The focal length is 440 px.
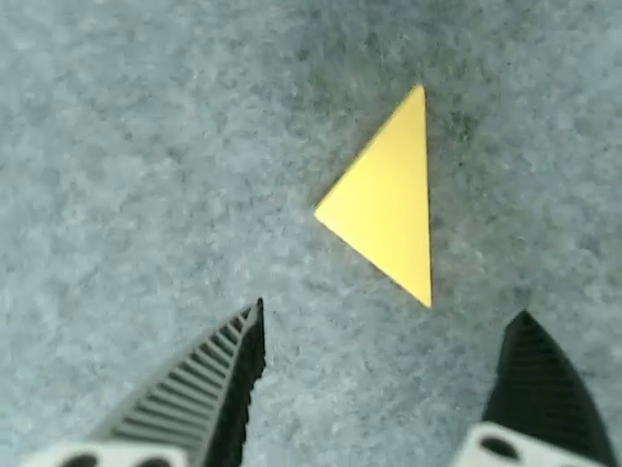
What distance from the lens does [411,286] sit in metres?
0.202

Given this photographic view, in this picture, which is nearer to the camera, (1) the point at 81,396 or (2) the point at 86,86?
(2) the point at 86,86

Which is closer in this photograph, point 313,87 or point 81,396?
point 313,87

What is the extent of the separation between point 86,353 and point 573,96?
249mm

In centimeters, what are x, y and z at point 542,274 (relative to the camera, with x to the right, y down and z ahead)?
(10.6, 1.8, 20.0)

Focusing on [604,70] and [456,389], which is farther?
[456,389]

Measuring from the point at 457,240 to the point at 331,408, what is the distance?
0.351 feet

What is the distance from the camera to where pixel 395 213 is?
0.627 ft

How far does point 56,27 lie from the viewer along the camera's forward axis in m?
0.173

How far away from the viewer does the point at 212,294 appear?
8.18 inches

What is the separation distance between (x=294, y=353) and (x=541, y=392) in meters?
0.145

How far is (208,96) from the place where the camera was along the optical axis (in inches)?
7.08

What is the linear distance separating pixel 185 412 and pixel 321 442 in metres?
0.173

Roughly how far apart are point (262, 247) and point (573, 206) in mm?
136

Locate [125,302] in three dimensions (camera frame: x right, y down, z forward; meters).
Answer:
(-0.088, 0.031, 0.210)

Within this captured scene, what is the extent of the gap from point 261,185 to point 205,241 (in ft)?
0.122

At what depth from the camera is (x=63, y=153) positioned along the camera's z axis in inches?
7.42

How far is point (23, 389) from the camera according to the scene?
9.08 inches

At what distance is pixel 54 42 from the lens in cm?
17.4

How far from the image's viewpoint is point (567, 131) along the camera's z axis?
0.179m

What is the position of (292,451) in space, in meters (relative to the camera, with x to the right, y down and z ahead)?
(-0.009, 0.117, 0.240)
